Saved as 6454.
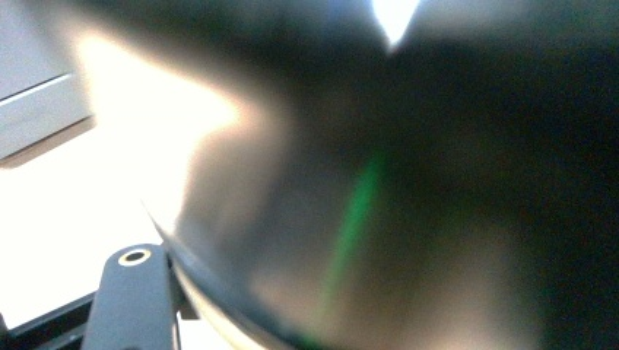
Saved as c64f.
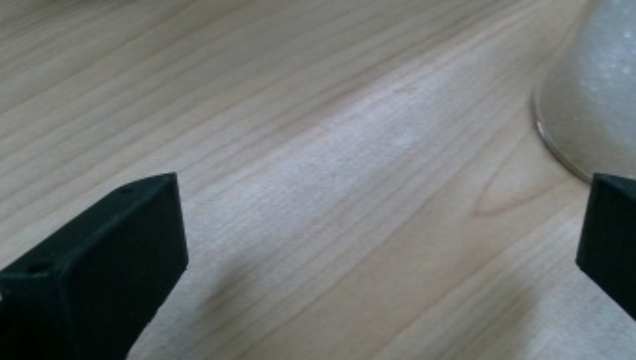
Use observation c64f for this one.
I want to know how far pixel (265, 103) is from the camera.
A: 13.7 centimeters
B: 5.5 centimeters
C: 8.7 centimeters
A: 13.7 centimeters
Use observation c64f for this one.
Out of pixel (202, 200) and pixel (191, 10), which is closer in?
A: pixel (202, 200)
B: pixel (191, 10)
A: pixel (202, 200)
